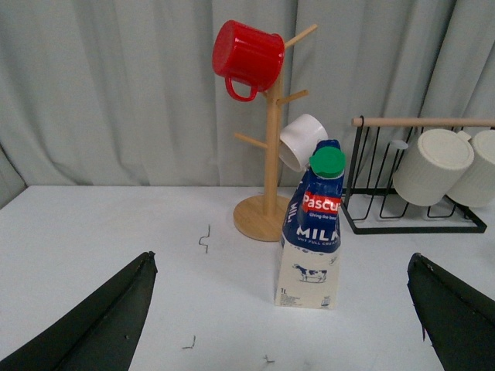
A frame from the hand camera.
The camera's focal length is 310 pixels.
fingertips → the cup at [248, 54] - 317 mm.
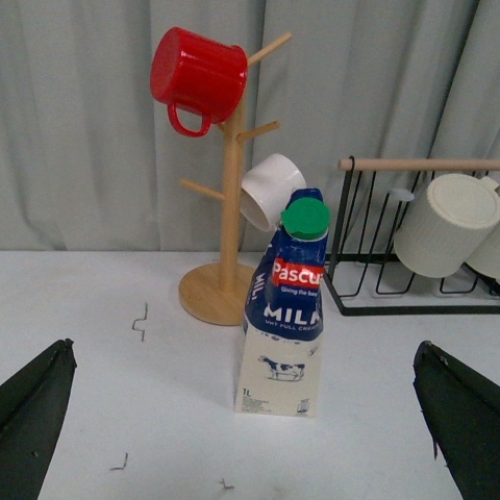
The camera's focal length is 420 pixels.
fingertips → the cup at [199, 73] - 317 mm.
